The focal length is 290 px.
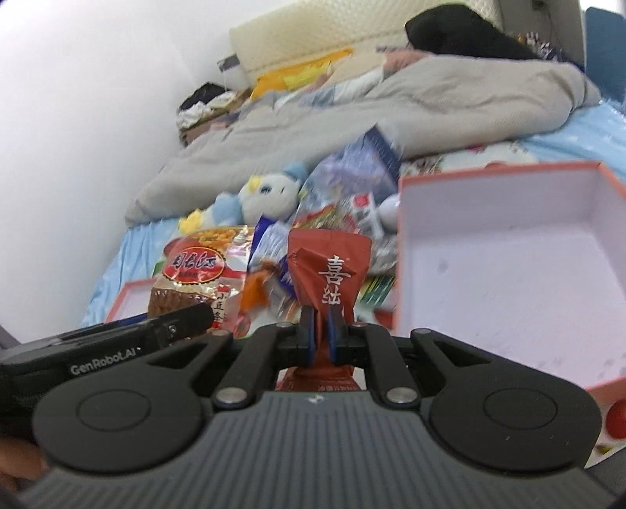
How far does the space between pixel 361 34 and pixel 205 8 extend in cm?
113.7

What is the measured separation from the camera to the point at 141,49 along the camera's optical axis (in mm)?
1324

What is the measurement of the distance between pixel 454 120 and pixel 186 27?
82.08 inches

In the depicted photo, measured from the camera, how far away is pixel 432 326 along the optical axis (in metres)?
0.329

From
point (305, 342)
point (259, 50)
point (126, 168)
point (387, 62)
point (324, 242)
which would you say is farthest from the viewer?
point (259, 50)

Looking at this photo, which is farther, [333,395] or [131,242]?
[131,242]

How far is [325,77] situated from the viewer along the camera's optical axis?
1.027 metres

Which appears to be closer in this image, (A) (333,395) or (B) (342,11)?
(A) (333,395)

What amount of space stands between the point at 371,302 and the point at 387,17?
179.0 cm

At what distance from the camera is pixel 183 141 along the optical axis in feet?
5.668

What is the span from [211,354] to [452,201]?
391 millimetres

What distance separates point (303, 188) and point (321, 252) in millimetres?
378

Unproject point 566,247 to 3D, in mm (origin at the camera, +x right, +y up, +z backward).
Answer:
(375, -9, -319)

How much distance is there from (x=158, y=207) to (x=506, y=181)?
2.824ft

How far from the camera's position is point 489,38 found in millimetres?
739

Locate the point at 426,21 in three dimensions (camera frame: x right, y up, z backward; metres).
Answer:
(0.442, 0.893, -0.869)

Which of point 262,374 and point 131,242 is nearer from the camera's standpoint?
point 262,374

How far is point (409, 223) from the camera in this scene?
1.382 ft

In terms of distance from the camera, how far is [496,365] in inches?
2.36

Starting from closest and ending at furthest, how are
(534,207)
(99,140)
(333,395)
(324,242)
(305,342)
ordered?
(333,395), (305,342), (324,242), (534,207), (99,140)

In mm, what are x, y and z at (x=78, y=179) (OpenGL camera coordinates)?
(-1108, 287, -979)

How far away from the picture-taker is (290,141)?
711 mm

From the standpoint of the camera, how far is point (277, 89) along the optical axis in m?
1.462
